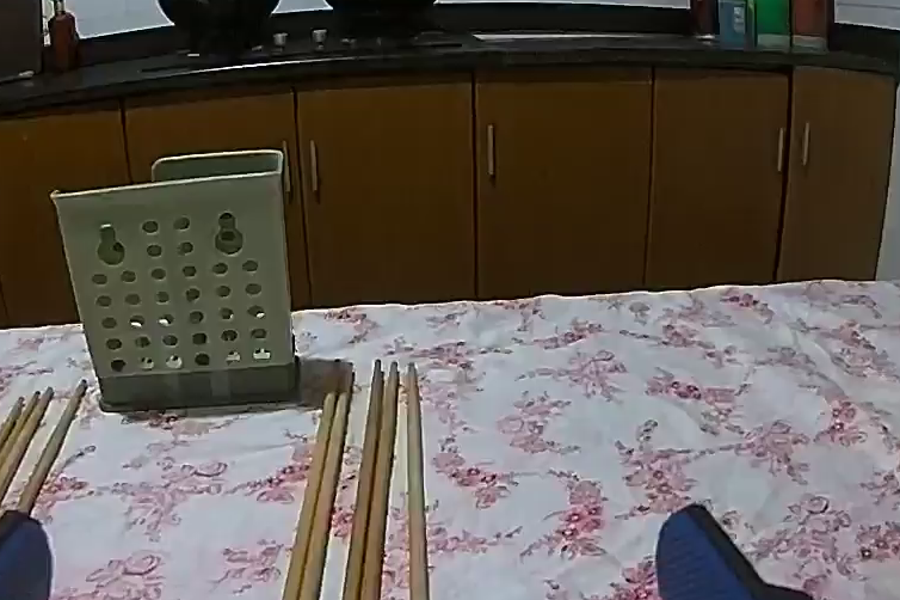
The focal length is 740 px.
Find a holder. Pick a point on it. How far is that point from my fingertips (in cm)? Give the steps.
Where the fingertips would meet: at (363, 517), depth ≈ 12.9 cm
Holder: at (184, 289), depth ≈ 41.2 cm
Ahead = object depth - fingertip depth = 41.2 - 12.9 = 28.3 cm
Right of the fingertips ≈ -10.0 cm
Down from the fingertips ≈ -5.1 cm
Total distance = sqrt(ahead^2 + right^2 + down^2) = sqrt(28.3^2 + (-10.0)^2 + (-5.1)^2) = 30.4 cm
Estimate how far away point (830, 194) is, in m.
1.57
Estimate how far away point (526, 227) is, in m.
1.60
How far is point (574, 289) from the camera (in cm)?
165.5
